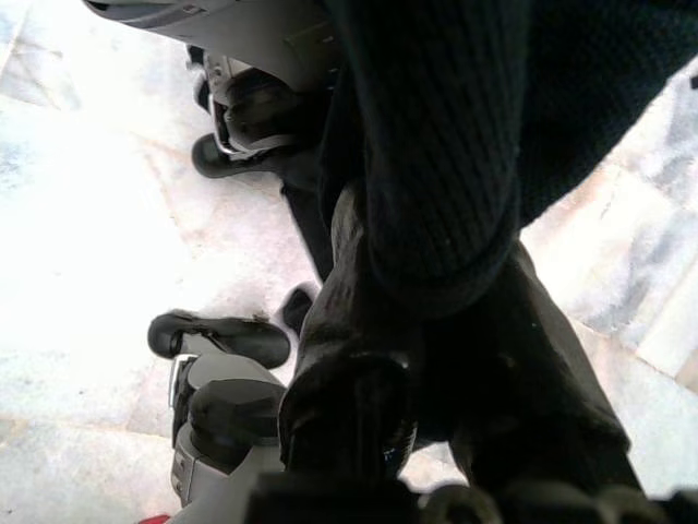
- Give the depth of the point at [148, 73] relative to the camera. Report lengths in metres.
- In this image, the depth of the point at [148, 73] is roughly 0.582 metres.
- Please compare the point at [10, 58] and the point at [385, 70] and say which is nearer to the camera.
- In the comparison between the point at [10, 58] and the point at [385, 70], the closer to the camera is the point at [385, 70].
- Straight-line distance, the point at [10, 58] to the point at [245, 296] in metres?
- The distance of the point at [10, 58] from the point at [245, 296] is about 0.409 metres.
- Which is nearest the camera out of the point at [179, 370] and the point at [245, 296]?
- Of the point at [179, 370] and the point at [245, 296], the camera is closer to the point at [179, 370].
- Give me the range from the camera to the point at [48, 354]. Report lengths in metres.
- The depth at the point at [48, 354] is 0.578 metres.
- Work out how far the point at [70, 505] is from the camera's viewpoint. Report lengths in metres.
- The z-distance from the camera to the point at [70, 505] is 0.598 metres.
